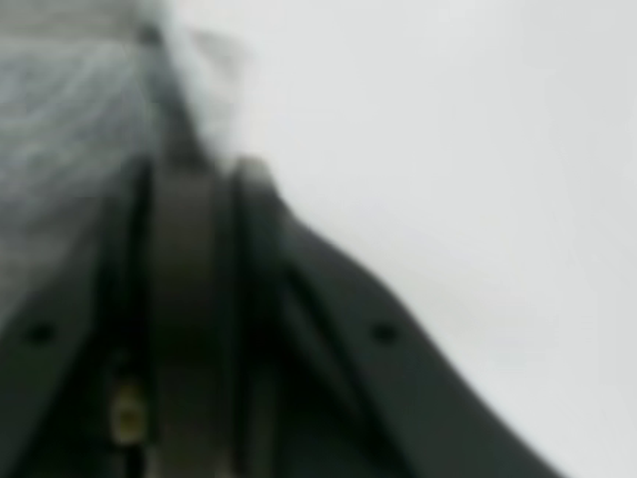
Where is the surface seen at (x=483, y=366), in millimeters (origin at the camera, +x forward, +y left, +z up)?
(178, -34, -27)

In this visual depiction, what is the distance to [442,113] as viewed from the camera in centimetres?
18.2

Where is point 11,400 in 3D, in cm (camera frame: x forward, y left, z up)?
(7.1, 2.9, -1.5)

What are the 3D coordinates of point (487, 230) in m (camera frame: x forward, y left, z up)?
(0.180, -0.035, 0.002)

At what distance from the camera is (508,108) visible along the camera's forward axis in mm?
182

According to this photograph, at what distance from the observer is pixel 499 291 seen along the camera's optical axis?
17.9cm

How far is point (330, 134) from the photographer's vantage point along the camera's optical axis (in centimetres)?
18.1

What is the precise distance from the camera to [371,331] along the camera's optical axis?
86 mm

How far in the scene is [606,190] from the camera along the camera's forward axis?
180 mm

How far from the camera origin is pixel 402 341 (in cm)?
8.5

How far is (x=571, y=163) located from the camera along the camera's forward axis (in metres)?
0.18

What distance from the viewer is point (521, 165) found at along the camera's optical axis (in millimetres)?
181

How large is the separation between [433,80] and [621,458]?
0.293ft
